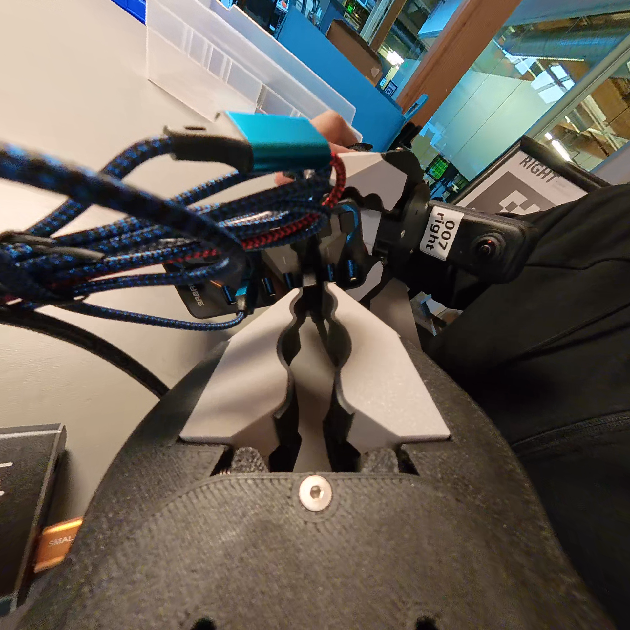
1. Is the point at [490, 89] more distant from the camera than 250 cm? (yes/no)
yes
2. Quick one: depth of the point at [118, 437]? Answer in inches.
Measured from the camera, the point at [118, 437] is 4.8 in away.
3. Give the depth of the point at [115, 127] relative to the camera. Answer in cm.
The point at [115, 127] appears at a camera distance of 24.8 cm.
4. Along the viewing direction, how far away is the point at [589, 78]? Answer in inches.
The distance between the lens and the point at [589, 78] is 81.4 in.
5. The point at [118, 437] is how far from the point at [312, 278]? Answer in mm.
A straight line from the point at [312, 278] to the point at [118, 437] would be 118 mm long.
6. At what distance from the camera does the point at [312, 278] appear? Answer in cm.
The range from the camera to the point at [312, 278] is 14.0 cm.
